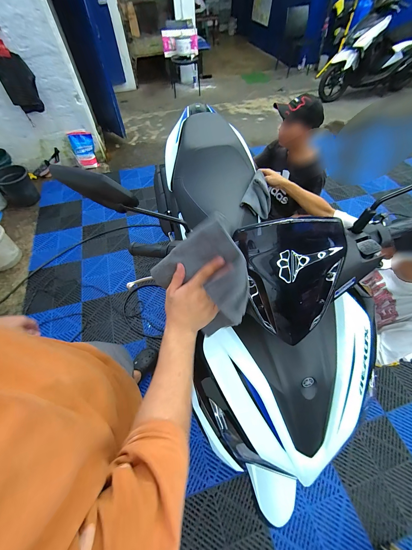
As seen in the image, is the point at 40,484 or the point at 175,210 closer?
the point at 40,484

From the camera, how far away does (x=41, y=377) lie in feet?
0.86

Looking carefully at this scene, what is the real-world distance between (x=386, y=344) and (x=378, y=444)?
0.66 m

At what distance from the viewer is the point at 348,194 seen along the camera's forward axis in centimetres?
210.7

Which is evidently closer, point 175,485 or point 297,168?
point 175,485

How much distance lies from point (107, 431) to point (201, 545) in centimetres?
117.1

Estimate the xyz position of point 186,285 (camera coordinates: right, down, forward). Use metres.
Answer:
(-0.039, 0.021, 0.425)

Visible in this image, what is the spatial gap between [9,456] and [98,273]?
1.63 m

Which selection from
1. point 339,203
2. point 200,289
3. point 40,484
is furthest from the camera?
point 339,203

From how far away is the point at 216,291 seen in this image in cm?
39.3

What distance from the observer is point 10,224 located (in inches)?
72.97

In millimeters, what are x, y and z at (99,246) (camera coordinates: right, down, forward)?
(-877, -231, 1797)

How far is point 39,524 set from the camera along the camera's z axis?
0.493ft

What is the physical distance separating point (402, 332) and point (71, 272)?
192.3 cm

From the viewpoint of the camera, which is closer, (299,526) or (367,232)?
(367,232)

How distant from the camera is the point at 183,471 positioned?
0.28 metres

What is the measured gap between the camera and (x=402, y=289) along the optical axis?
0.78 meters

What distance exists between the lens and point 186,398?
0.35 metres

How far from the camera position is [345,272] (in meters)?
0.41

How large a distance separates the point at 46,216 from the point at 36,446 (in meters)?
2.23

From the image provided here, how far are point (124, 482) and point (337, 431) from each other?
1.481 ft

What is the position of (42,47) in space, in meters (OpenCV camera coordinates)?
(-1.061, -1.476, 1.420)

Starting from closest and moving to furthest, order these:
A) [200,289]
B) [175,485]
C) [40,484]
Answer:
[40,484], [175,485], [200,289]
